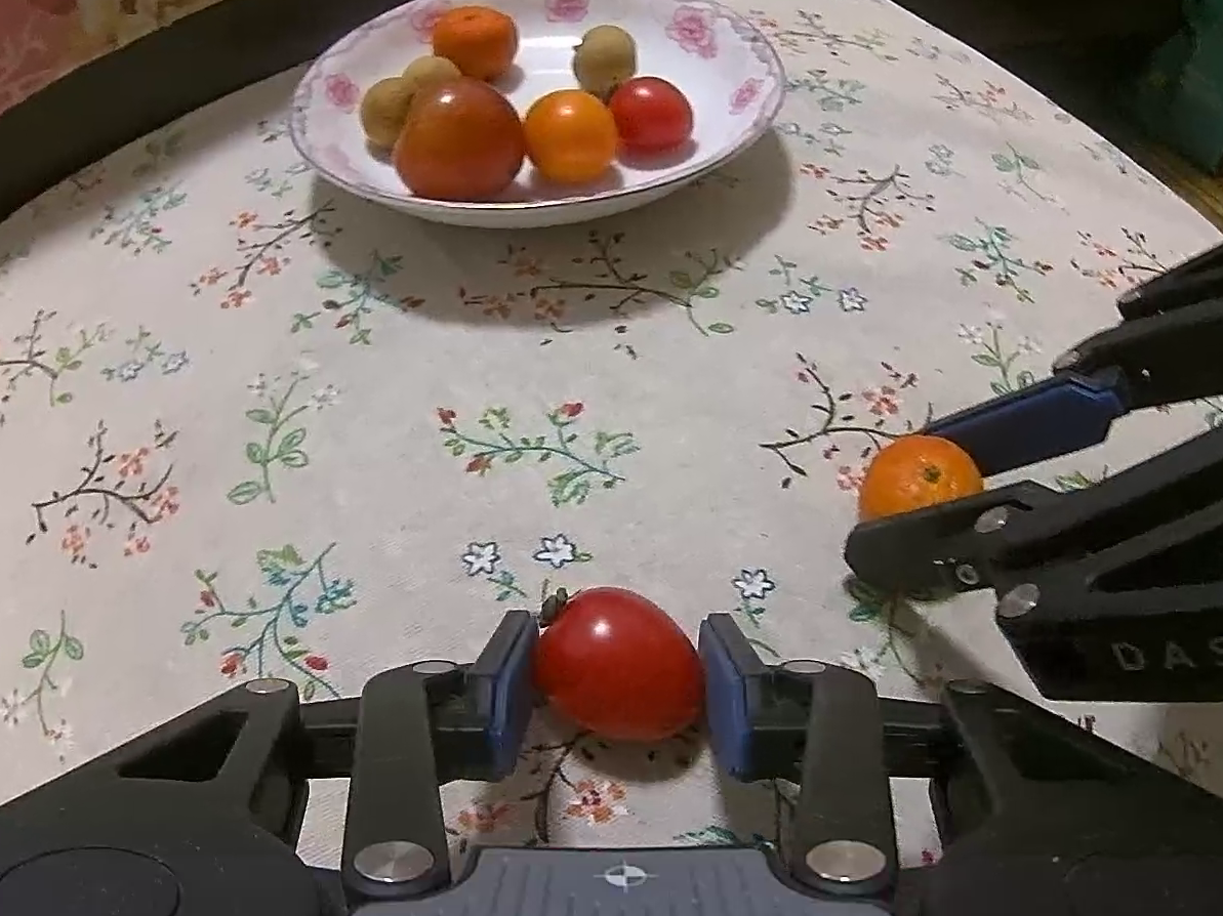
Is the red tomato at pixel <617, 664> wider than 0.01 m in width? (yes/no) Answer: yes
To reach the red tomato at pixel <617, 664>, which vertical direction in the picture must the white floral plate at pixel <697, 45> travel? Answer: down
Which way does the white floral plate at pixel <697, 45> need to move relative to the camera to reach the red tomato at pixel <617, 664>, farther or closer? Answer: closer
